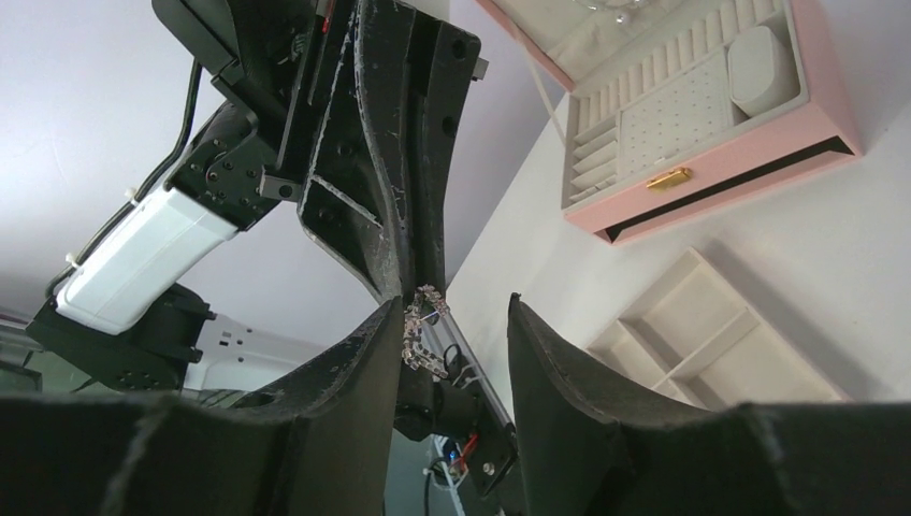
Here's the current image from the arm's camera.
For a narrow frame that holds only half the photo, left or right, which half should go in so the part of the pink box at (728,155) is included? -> right
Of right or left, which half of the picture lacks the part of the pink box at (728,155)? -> left
